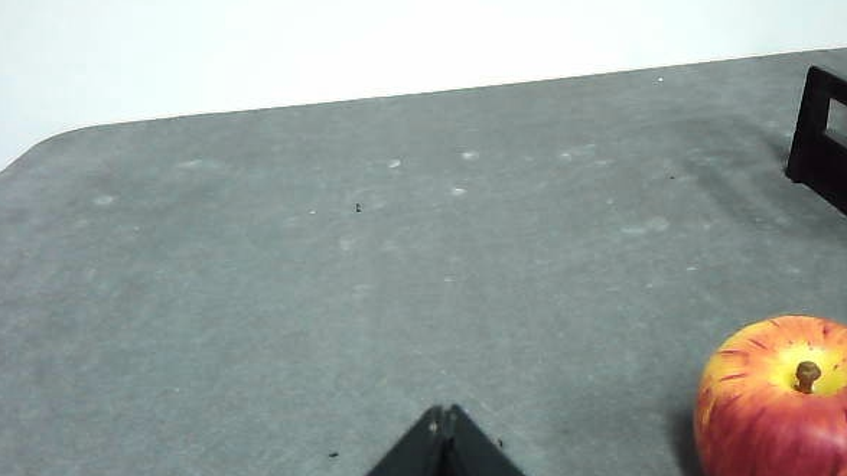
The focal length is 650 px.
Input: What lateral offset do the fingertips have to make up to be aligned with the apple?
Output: right by 108 millimeters
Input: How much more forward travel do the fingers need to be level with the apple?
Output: around 62 millimeters
